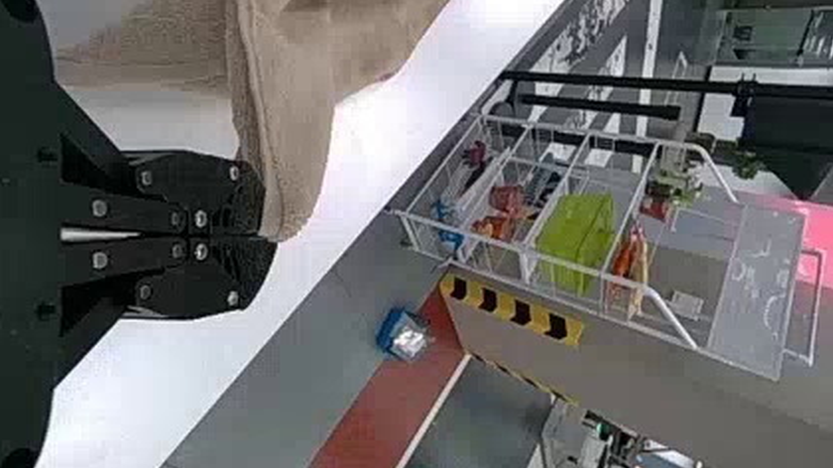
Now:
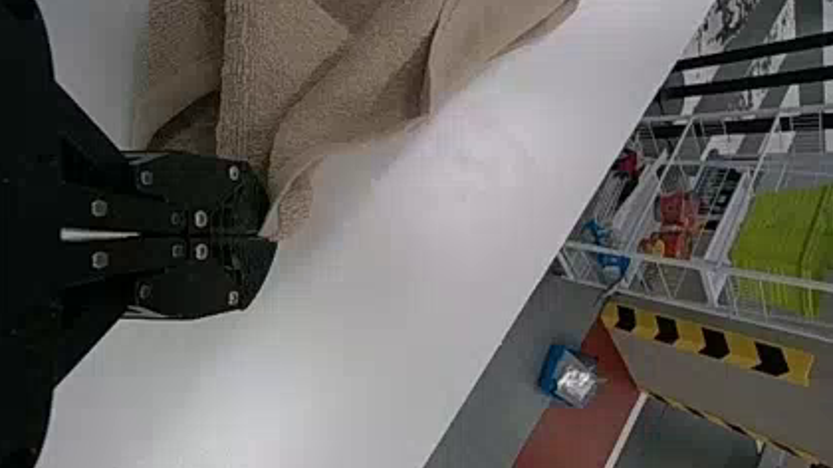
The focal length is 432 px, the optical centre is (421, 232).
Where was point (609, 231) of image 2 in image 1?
[452, 210]
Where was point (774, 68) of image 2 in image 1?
[604, 96]
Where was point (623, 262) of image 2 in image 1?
[458, 239]
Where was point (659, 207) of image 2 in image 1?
[493, 195]
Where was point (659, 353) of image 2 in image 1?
[481, 320]
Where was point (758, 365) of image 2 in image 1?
[548, 331]
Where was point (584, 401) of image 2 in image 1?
[414, 358]
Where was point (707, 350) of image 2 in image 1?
[515, 317]
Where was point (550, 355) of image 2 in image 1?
[389, 317]
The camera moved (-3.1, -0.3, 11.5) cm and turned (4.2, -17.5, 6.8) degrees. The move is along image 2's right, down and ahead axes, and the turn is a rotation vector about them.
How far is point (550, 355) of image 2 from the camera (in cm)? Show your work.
Match in image 1: (389, 317)
Lens distortion: small
Without the rotation = (389, 317) rotated by (-4.2, 17.5, -6.8) degrees = (536, 349)
Shift in x = 536 − 550 = -14 px
Pixels from centre = 536 − 421 = 115 px
Depth = (focal length × move right − pixels from centre × move ahead) ÷ shift = (432 × (-3.1) − 115 × 11.5) ÷ (-14) = (-1339.2 − 1322.5) ÷ (-14) = -2661.7 ÷ (-14) = 190.1 cm
